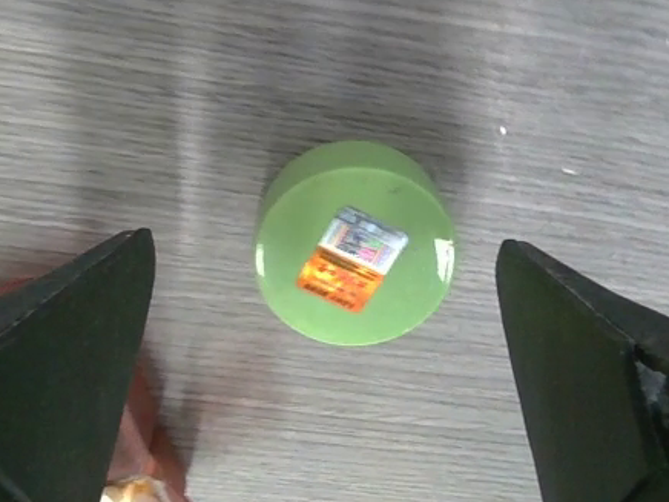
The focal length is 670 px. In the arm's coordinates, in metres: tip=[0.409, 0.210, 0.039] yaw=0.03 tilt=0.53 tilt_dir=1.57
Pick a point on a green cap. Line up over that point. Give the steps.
Green cap: pixel (353, 231)
Going straight down, the gripper lands at: (318, 239)
Offset right in the image ≈ 0.008 m
Offset up in the image ≈ 0.003 m
Image right, in the arm's axes = (cos(yaw), sin(yaw)) = (cos(0.03), sin(0.03)) = (1.000, 0.030)
Image up, in the arm's axes = (-sin(yaw), cos(yaw)) = (-0.030, 1.000)
Move = offset right · image right + offset up · image up = 0.008 · (1.000, 0.030) + 0.003 · (-0.030, 1.000) = (0.008, 0.003) m
New position = tip + move = (0.409, 0.210) + (0.008, 0.003) = (0.417, 0.213) m
Length of the move = √(0.008² + 0.003²) = 0.009 m
Lined up before moving (within 0.02 m)? 0.009 < 0.02, so yes
